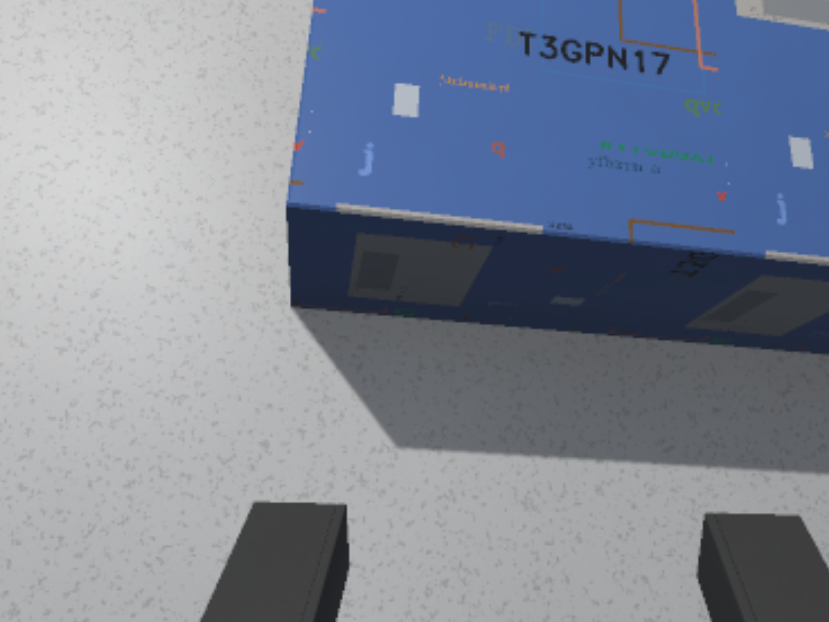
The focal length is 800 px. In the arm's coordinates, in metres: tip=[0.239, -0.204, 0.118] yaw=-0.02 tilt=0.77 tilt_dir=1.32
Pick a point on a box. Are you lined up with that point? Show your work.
Box: at (645, 131)
Going straight down, the gripper lands at: (414, 556)
Gap right in the picture ≈ 0.047 m
Gap up in the picture ≈ 0.105 m
Picture right, in the arm's axes = (cos(yaw), sin(yaw)) = (cos(-0.02), sin(-0.02)) = (1.000, -0.020)
Picture up, in the arm's axes = (-sin(yaw), cos(yaw)) = (0.020, 1.000)
Move = gap right × picture right + gap up × picture up = 0.047 × (1.000, -0.020) + 0.105 × (0.020, 1.000) = (0.049, 0.104) m
New position = tip + move = (0.239, -0.204) + (0.049, 0.104) = (0.288, -0.100) m
Length of the move = √(0.049² + 0.104²) = 0.115 m
Lined up (within 0.02 m)? 0.115 ≥ 0.02, so no
